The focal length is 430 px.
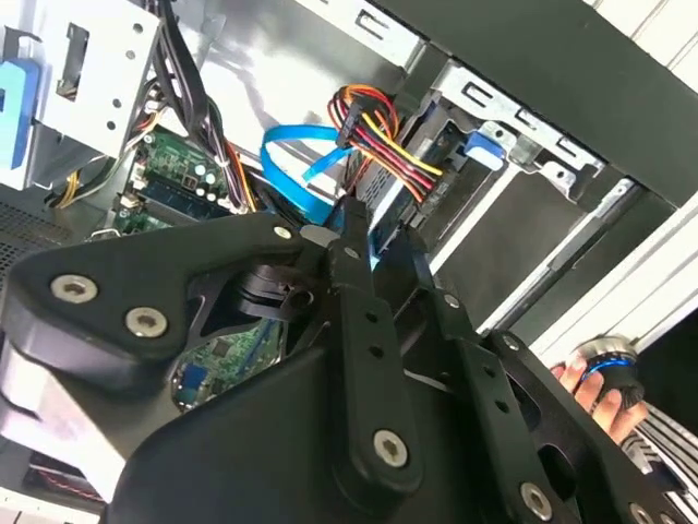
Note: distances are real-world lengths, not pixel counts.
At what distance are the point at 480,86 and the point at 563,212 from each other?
0.094m

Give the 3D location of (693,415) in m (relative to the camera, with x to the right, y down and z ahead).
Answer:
(0.478, 0.217, 0.591)

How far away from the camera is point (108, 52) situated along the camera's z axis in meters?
0.160

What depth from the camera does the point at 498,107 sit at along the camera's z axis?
0.543 feet

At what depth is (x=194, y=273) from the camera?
0.283 ft

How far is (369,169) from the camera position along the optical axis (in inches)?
10.60

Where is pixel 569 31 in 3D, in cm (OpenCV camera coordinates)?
(7.7, -7.9, 14.8)

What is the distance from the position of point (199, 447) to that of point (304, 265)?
0.194ft

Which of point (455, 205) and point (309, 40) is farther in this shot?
point (309, 40)

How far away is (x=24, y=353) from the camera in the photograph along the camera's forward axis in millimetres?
66

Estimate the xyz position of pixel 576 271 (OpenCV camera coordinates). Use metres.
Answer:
(0.107, 0.006, 0.201)

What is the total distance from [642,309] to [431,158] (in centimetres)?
37.1

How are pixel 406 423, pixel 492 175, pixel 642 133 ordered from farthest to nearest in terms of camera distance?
pixel 492 175
pixel 642 133
pixel 406 423

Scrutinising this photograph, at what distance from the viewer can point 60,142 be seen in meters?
0.207

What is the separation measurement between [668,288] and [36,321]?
513mm

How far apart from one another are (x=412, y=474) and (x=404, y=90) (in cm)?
13.9

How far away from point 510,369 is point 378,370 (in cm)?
5.3

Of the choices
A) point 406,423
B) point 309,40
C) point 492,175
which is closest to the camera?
point 406,423

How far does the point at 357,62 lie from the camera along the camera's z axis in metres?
0.312

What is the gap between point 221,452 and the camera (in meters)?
0.062

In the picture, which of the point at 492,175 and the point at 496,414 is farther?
the point at 492,175

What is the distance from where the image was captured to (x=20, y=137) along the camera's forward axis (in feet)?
0.561
